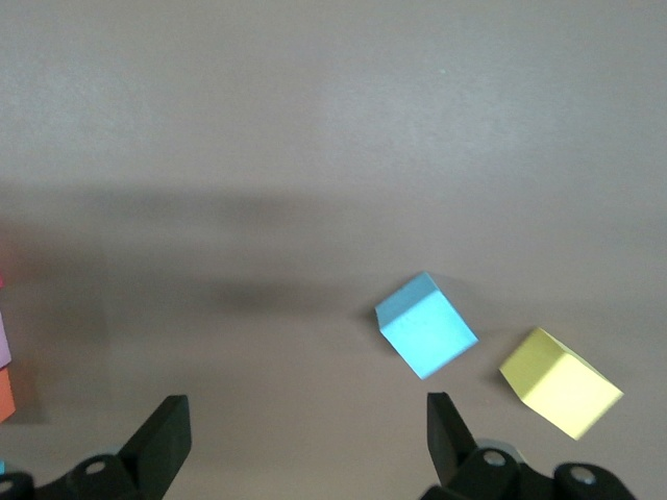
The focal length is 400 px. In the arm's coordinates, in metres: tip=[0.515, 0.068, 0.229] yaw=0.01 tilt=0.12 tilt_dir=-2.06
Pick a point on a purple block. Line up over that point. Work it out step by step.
Purple block: at (5, 356)
Where the gripper would land: (335, 262)
Gap right in the image ≈ -0.350 m
Gap up in the image ≈ -0.104 m
Image right, in the arm's axes = (cos(yaw), sin(yaw)) = (cos(0.01), sin(0.01)) = (1.000, 0.010)
Image up, in the arm's axes = (-sin(yaw), cos(yaw)) = (-0.010, 1.000)
Move = gap right × image right + gap up × image up = -0.350 × (1.000, 0.010) + (-0.104) × (-0.010, 1.000) = (-0.349, -0.107) m
New position = tip + move = (0.515, 0.068) + (-0.349, -0.107) = (0.166, -0.039) m
Distance to move = √((-0.349)² + (-0.107)²) = 0.365 m
Lined up to begin with (within 0.02 m)? 0.365 ≥ 0.02, so no
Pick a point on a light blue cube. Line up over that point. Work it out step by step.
Light blue cube: at (422, 325)
Where the gripper would land: (335, 262)
Gap right in the image ≈ 0.076 m
Gap up in the image ≈ -0.041 m
Image right, in the arm's axes = (cos(yaw), sin(yaw)) = (cos(0.01), sin(0.01)) = (1.000, 0.010)
Image up, in the arm's axes = (-sin(yaw), cos(yaw)) = (-0.010, 1.000)
Move = gap right × image right + gap up × image up = 0.076 × (1.000, 0.010) + (-0.041) × (-0.010, 1.000) = (0.076, -0.040) m
New position = tip + move = (0.515, 0.068) + (0.076, -0.040) = (0.591, 0.028) m
Distance to move = √(0.076² + (-0.040)²) = 0.086 m
Lined up to begin with (within 0.02 m)? 0.086 ≥ 0.02, so no
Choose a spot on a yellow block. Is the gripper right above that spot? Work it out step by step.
Yellow block: at (547, 375)
Where the gripper would land: (335, 262)
Gap right in the image ≈ 0.184 m
Gap up in the image ≈ -0.086 m
Image right, in the arm's axes = (cos(yaw), sin(yaw)) = (cos(0.01), sin(0.01)) = (1.000, 0.010)
Image up, in the arm's axes = (-sin(yaw), cos(yaw)) = (-0.010, 1.000)
Move = gap right × image right + gap up × image up = 0.184 × (1.000, 0.010) + (-0.086) × (-0.010, 1.000) = (0.185, -0.084) m
New position = tip + move = (0.515, 0.068) + (0.185, -0.084) = (0.700, -0.016) m
Distance to move = √(0.185² + (-0.084)²) = 0.203 m
Lined up (within 0.02 m)? 0.203 ≥ 0.02, so no
